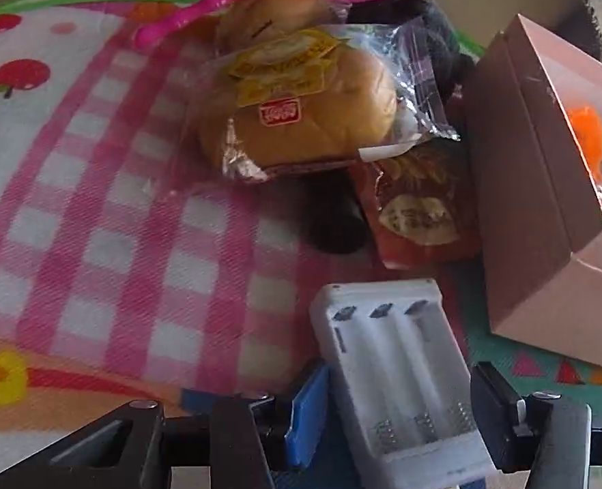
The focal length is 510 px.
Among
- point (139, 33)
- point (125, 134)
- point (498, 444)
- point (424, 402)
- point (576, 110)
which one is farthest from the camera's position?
point (576, 110)

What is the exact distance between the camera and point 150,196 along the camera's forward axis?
195 mm

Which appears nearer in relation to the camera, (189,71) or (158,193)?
(158,193)

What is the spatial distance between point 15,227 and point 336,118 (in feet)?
0.407

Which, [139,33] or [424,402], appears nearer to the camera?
[424,402]

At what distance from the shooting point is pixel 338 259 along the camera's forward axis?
0.205 m

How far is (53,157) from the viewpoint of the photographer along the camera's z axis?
0.189m

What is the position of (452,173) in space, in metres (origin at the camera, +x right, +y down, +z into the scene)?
(0.074, -0.035, 0.243)

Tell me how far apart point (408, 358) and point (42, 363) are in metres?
0.116

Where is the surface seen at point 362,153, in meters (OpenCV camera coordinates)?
(0.022, -0.033, 0.185)

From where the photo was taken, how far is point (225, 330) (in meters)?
0.172

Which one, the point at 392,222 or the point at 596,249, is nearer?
the point at 596,249

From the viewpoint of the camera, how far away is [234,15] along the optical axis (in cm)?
24.4

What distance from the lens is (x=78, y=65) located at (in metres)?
0.226

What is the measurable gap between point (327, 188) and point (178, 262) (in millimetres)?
66

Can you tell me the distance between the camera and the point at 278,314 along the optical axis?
0.182m

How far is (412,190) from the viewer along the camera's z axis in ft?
0.712

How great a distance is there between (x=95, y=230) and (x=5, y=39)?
14.3 cm

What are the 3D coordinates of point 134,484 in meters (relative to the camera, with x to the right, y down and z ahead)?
(-0.026, 0.035, 0.068)

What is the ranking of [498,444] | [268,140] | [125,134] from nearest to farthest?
[498,444], [268,140], [125,134]

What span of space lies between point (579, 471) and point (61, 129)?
215 millimetres

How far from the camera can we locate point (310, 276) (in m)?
0.196

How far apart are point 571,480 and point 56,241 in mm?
170
